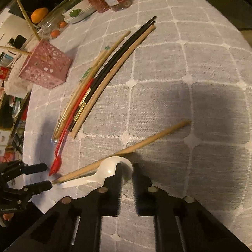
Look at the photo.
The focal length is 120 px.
Looking at this photo, what's the depth of the point at (210, 106)? -> 10.0 cm
Along the optical axis, what's the offset from the point at (212, 160) to the point at (126, 148)? -> 4.2 cm
Quick check: how far is the point at (160, 78) from the wooden chopstick at (146, 141)? -> 7.6 cm
If you stretched a string from the point at (126, 148) straight to the white spoon at (107, 170), how long would it be? -> 3.2 cm
